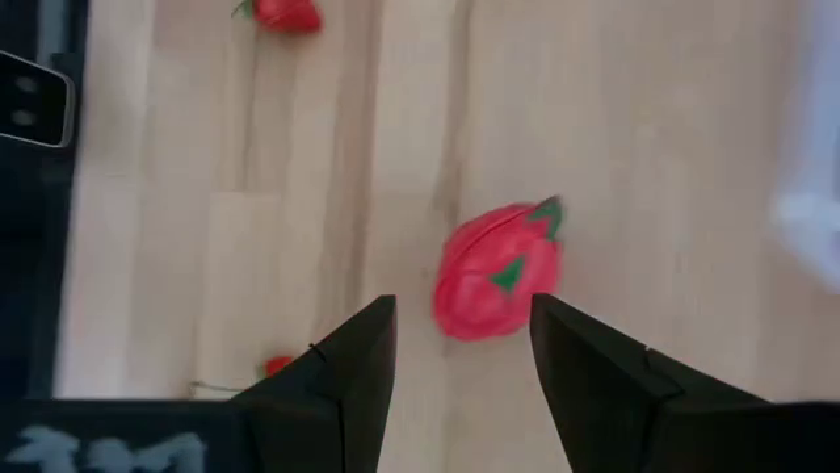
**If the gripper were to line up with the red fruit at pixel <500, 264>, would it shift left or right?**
right

